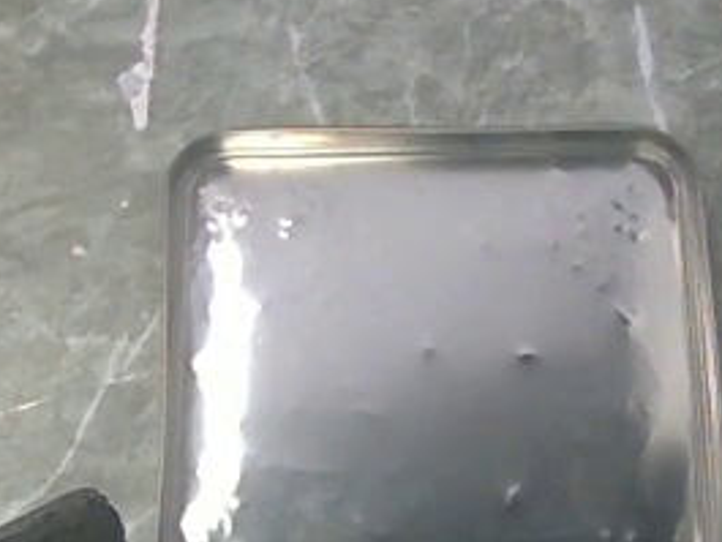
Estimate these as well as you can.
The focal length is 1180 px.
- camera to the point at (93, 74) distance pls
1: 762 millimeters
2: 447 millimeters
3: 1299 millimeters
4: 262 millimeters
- 2: 447 millimeters
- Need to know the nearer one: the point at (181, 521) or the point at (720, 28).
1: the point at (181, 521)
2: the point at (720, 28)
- 1: the point at (181, 521)
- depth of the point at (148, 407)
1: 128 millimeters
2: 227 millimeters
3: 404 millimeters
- 3: 404 millimeters
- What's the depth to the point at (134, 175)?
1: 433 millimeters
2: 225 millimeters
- 1: 433 millimeters
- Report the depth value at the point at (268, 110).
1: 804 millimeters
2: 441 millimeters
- 2: 441 millimeters
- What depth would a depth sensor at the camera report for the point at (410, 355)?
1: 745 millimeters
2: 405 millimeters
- 2: 405 millimeters
